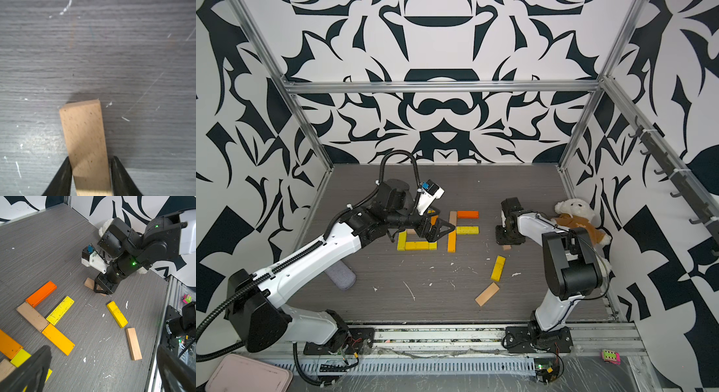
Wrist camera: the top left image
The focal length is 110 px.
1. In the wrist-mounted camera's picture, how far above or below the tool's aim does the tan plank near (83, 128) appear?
0.036 m up.
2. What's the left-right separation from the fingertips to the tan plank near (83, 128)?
0.008 m left.
